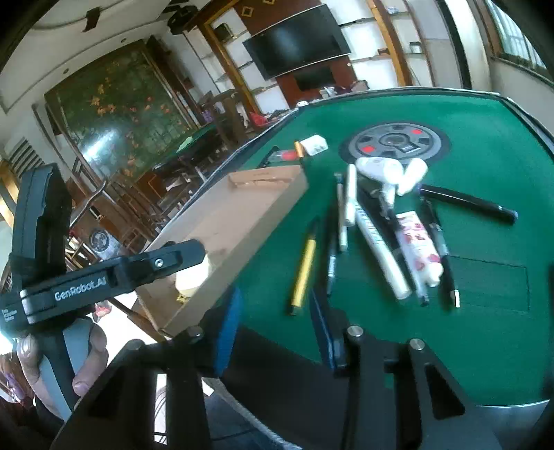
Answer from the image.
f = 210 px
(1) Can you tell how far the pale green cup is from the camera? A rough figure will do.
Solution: Pale green cup not found.
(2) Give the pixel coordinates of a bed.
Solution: No bed in this image.
(3) which of the surface at 191,88 and the yellow pen does the camera see from farther away
Solution: The surface at 191,88.
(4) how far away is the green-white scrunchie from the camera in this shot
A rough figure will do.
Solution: No green-white scrunchie visible.
